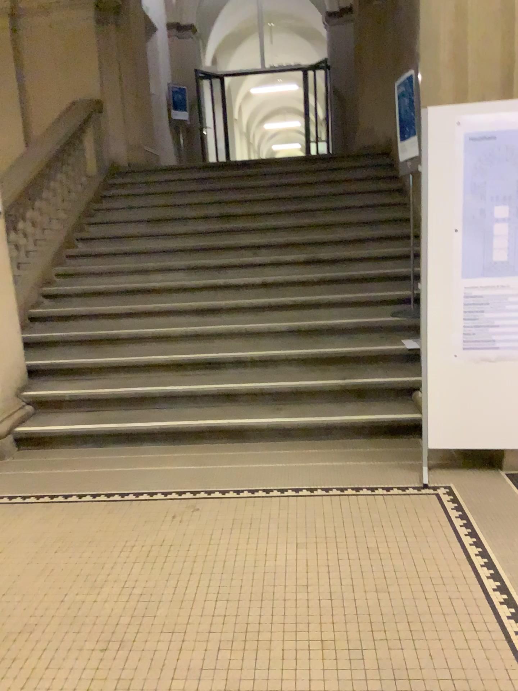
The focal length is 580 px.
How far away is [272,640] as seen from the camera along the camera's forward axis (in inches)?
79.1

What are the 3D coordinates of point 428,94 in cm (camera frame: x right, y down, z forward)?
(98, -139, 330)

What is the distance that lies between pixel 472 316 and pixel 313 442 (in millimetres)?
1322

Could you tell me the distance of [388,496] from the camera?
9.70ft

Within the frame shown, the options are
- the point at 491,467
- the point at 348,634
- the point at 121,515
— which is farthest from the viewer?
the point at 491,467

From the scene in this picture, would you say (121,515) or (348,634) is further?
(121,515)

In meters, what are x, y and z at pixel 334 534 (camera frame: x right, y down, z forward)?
(0.35, 0.90, 2.64)

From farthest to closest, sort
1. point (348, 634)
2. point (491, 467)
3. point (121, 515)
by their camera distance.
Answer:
point (491, 467), point (121, 515), point (348, 634)

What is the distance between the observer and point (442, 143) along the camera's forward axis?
114 inches

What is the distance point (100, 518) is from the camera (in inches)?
114

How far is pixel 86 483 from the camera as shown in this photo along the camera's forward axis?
131 inches

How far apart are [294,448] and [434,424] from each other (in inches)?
36.3

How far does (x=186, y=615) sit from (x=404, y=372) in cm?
254

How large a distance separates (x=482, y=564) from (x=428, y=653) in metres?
0.58

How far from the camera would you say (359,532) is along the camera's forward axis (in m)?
2.65

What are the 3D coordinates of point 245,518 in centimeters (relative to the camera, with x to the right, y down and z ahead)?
(-6, 89, 284)

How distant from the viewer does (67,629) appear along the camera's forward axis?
6.96ft

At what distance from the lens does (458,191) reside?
2.93 m

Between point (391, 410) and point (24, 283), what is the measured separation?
2857 mm

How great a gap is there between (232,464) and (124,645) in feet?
5.01

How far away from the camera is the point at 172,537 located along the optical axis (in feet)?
8.87
